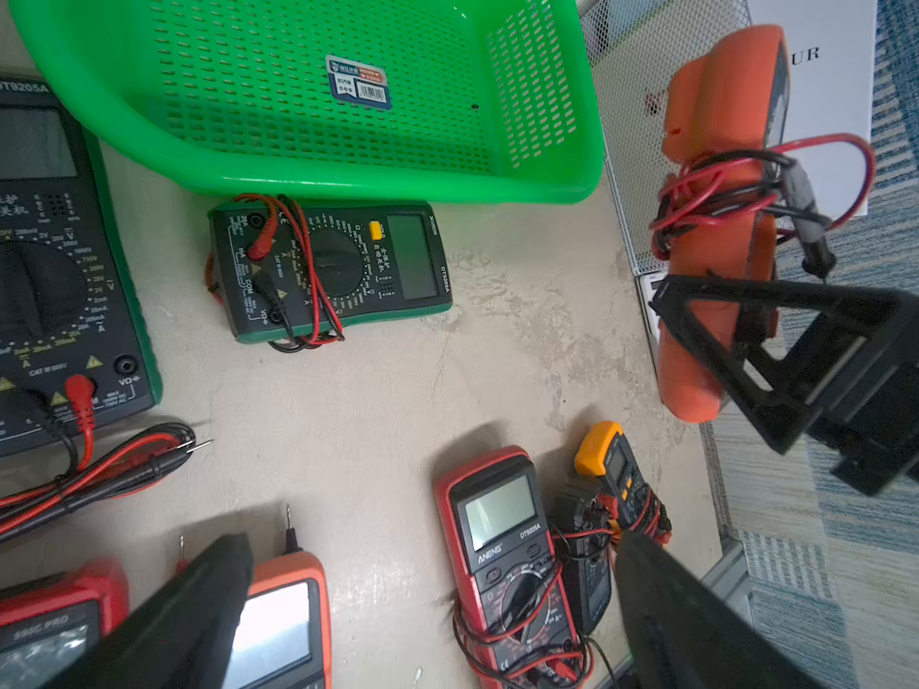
The remaining forward travel before the fingers are even with the orange multimeter at 719,148 is 141 millimeters.
Compared with the jaws, the green basket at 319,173 is off to the left.
The lateral and vertical move bringing the gripper in line with the small green multimeter at 328,275 is 71 millimeters to the left and 5 millimeters up.
Measured at the fingertips, my distance to the larger green multimeter at 14,268 is 225 millimeters.
For the TCP to aim directly at the orange multimeter at 719,148, the required in-plane correction is 138 millimeters to the right and 79 millimeters up.
Relative to the camera, the small green multimeter at 328,275 sits at a depth of 256 millimeters.
Along the tool axis, the green basket sits beyond the tool tip by 144 millimeters.
To line up on the green basket, the camera view shows the gripper should go up.
